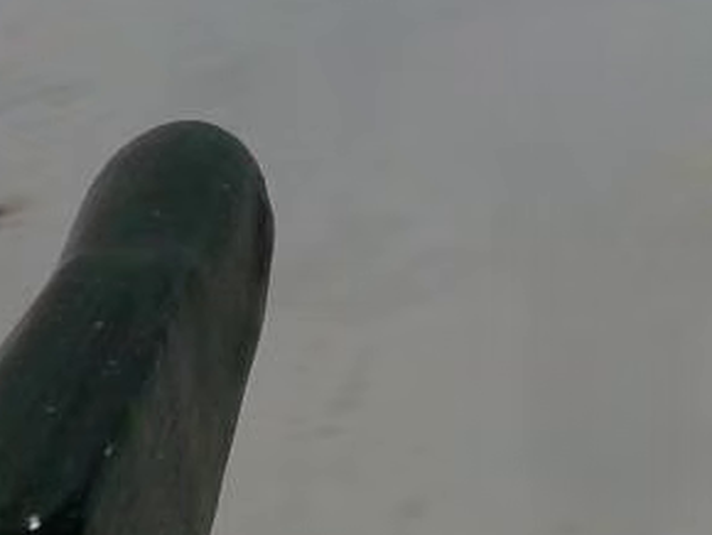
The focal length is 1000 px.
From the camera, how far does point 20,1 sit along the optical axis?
37.3 cm

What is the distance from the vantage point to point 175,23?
381mm

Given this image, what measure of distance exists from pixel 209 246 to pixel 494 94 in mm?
338

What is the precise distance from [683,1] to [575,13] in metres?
0.046

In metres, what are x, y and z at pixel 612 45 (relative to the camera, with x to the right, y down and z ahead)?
(0.105, -0.091, 0.398)

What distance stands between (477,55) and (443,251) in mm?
92

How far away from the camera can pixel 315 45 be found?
38.9cm

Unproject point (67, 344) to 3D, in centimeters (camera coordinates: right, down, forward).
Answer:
(-1.9, 0.5, 6.9)

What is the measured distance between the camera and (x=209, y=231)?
0.278 feet

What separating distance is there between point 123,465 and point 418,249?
1.247ft

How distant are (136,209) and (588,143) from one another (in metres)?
0.360

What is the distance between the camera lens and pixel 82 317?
0.071 m

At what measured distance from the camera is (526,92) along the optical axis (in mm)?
407

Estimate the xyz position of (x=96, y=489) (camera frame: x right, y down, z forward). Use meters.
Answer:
(-0.015, 0.013, 0.062)

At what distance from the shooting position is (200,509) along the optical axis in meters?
0.083

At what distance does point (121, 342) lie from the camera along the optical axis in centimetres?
6.9

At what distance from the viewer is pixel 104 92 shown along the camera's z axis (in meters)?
0.394
